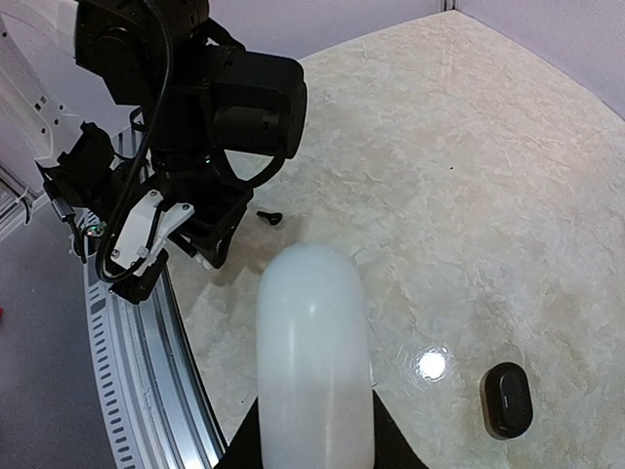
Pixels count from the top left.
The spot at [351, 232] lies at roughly thirty-five centimetres from the camera.
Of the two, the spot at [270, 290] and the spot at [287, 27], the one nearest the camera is the spot at [270, 290].
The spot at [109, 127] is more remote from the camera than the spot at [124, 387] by twenty-three centimetres.
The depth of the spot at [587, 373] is twenty-two centimetres.
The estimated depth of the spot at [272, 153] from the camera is twenty-two centimetres.
